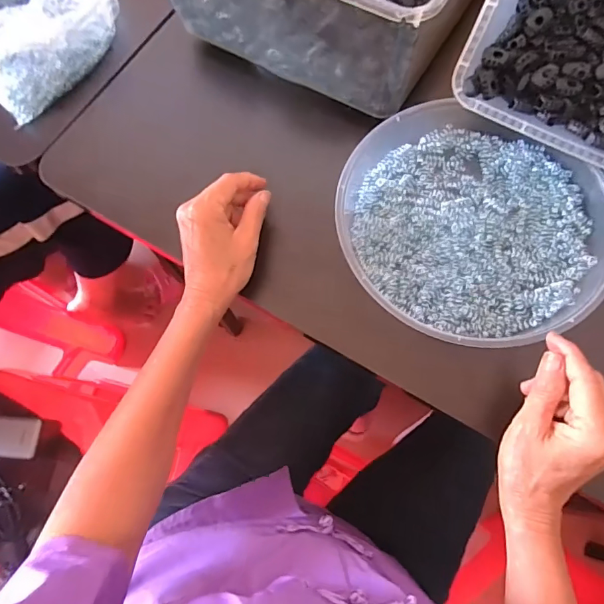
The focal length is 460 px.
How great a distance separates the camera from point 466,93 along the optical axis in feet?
1.277

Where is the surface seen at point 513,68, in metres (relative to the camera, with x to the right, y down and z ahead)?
(0.182, -0.200, 0.389)

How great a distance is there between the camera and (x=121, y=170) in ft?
1.822

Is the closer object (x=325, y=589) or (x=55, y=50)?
(x=325, y=589)

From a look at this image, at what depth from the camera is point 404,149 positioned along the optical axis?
0.445m

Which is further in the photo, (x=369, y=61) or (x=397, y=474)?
(x=397, y=474)

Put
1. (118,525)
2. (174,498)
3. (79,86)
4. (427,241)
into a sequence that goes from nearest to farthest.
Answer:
(118,525), (427,241), (174,498), (79,86)

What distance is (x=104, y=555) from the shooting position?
0.285 metres

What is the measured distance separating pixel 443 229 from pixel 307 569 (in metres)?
0.299

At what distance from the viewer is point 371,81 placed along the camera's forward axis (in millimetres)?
434

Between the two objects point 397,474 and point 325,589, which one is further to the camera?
point 397,474

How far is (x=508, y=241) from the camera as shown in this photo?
401 millimetres

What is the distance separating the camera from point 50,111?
20.05 inches

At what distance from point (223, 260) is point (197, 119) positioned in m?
0.308

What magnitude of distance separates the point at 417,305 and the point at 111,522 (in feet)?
0.919

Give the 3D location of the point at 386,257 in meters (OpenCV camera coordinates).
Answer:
(0.076, -0.039, 0.403)

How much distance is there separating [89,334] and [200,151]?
2.181 ft

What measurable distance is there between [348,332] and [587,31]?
1.052 feet

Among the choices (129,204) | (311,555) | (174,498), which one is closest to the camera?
(311,555)

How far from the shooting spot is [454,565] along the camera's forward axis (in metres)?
0.535

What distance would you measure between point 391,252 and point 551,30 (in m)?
0.228

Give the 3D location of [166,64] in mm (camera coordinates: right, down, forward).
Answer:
(-159, -281, 549)

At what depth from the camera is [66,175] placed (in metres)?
0.500
